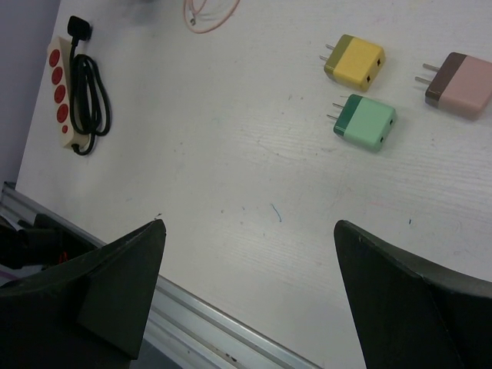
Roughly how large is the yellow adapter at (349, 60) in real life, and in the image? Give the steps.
Actual size ~ 4.9 cm
Edge pixels: (331, 54), (378, 71)
Size in the image = sqrt((378 - 331)**2 + (71 - 54)**2) = 50 px
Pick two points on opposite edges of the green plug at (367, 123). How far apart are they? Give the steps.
Actual size ~ 4.6 cm
Edge pixels: (341, 112), (388, 132)
Size in the image = sqrt((388 - 341)**2 + (132 - 112)**2) = 51 px
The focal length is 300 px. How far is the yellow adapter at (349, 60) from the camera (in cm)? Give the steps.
Depth = focal length * actual size / size in the image = 300 * 4.9 / 50 = 29.4 cm
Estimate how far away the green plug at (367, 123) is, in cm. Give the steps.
Depth = focal length * actual size / size in the image = 300 * 4.6 / 51 = 27.1 cm
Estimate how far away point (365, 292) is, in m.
0.108
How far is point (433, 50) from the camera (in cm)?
27.8
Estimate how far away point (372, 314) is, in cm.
10.2
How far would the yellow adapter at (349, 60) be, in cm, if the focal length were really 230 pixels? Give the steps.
Depth = focal length * actual size / size in the image = 230 * 4.9 / 50 = 22.5 cm
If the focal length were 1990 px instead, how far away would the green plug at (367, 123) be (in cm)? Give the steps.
Depth = focal length * actual size / size in the image = 1990 * 4.6 / 51 = 179.5 cm
